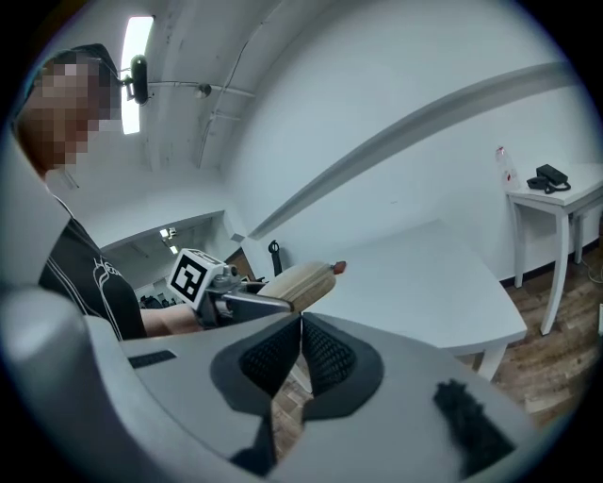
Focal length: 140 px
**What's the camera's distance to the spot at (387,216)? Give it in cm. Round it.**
Close to 104 cm.

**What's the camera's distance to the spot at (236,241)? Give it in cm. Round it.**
Close to 265 cm.

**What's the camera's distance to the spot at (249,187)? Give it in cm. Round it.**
Close to 197 cm.

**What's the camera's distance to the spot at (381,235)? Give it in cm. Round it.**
Close to 112 cm.

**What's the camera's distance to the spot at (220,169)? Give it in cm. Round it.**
Close to 245 cm.

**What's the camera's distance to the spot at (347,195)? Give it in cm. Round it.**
Close to 122 cm.

